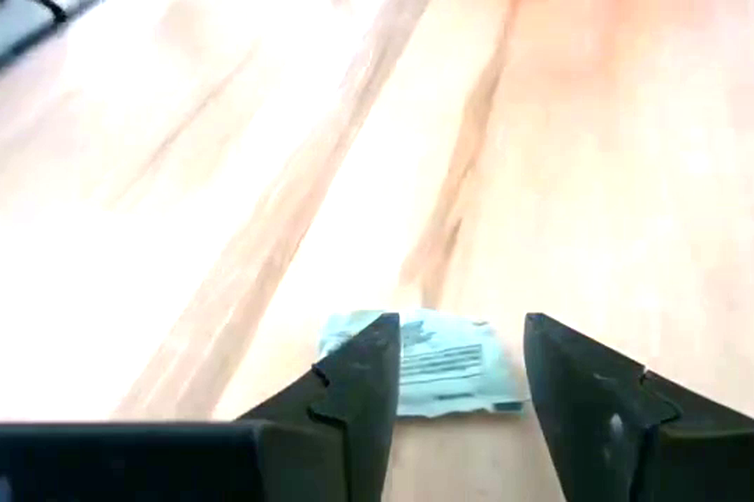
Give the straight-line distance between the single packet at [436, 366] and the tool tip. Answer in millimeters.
12 mm away.
